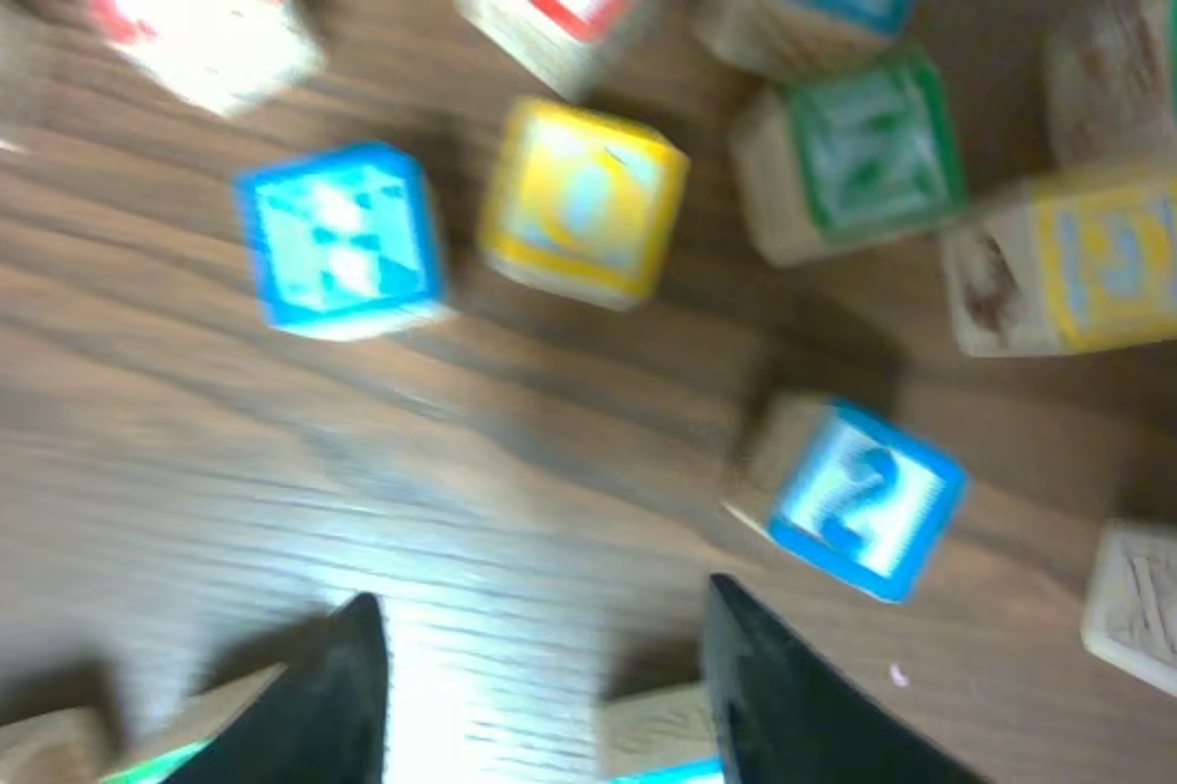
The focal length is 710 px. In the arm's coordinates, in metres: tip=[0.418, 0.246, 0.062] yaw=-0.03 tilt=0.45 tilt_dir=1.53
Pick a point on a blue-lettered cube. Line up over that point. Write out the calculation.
Blue-lettered cube: pixel (842, 488)
Spot straight below the gripper: (526, 544)
Gap right in the image ~ 0.061 m
Gap up in the image ~ 0.017 m
Image right, in the arm's axes = (cos(yaw), sin(yaw)) = (cos(-0.03), sin(-0.03)) = (1.000, -0.030)
Image up, in the arm's axes = (-sin(yaw), cos(yaw)) = (0.030, 1.000)
Move = gap right * image right + gap up * image up = 0.061 * (1.000, -0.030) + 0.017 * (0.030, 1.000) = (0.062, 0.015) m
Goal = tip + move = (0.418, 0.246) + (0.062, 0.015) = (0.480, 0.261) m
Length of the move = sqrt(0.062**2 + 0.015**2) = 0.064 m
Already lined up (within 0.02 m)? 0.064 >= 0.02, so no
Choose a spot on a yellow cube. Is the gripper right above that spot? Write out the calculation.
Yellow cube: pixel (1073, 262)
Spot straight below the gripper: (526, 544)
Gap right in the image ~ 0.103 m
Gap up in the image ~ 0.061 m
Image right, in the arm's axes = (cos(yaw), sin(yaw)) = (cos(-0.03), sin(-0.03)) = (1.000, -0.030)
Image up, in the arm's axes = (-sin(yaw), cos(yaw)) = (0.030, 1.000)
Move = gap right * image right + gap up * image up = 0.103 * (1.000, -0.030) + 0.061 * (0.030, 1.000) = (0.105, 0.058) m
Goal = tip + move = (0.418, 0.246) + (0.105, 0.058) = (0.523, 0.304) m
Length of the move = sqrt(0.105**2 + 0.058**2) = 0.120 m
Lined up (within 0.02 m)? 0.120 >= 0.02, so no
